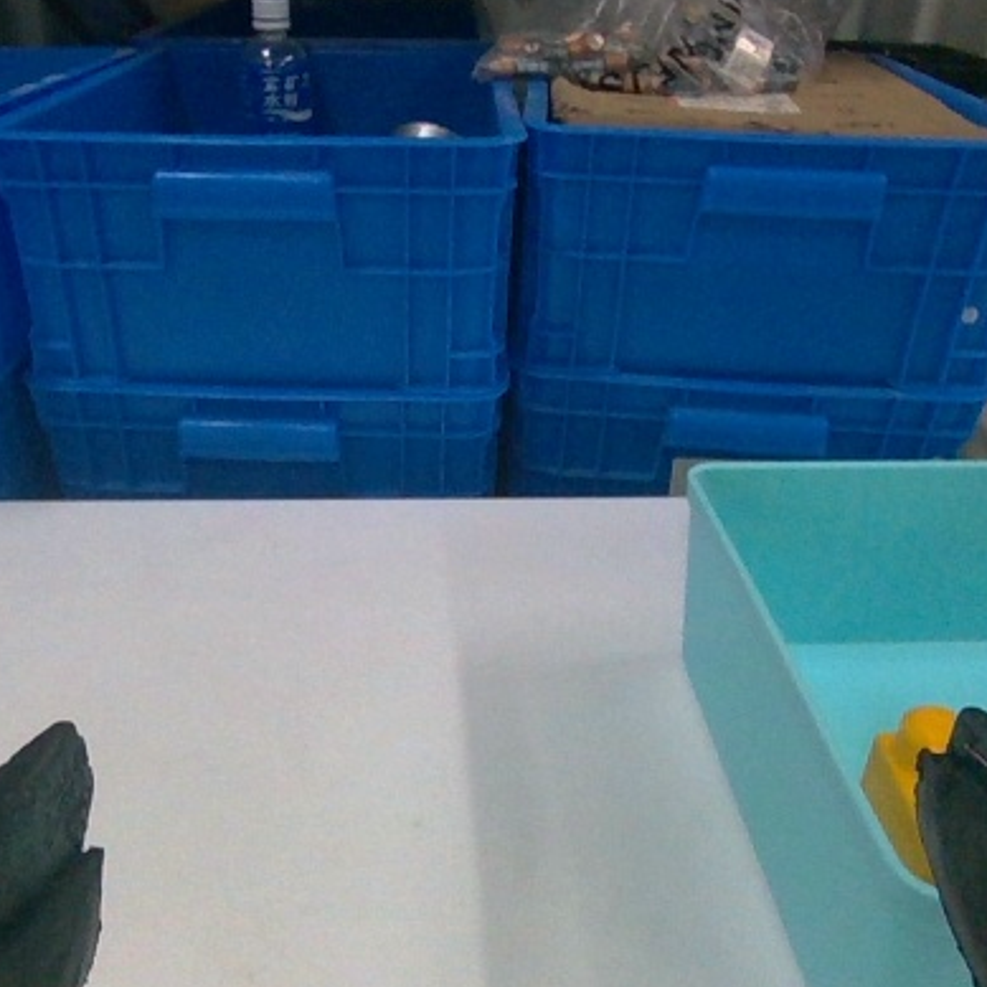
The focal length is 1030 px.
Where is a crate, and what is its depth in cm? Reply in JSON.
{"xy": [194, 249], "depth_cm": 61.0}
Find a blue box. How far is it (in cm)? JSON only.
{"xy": [757, 257], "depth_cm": 64.0}
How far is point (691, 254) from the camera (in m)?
0.643
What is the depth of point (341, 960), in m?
0.357
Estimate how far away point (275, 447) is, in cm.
66.3
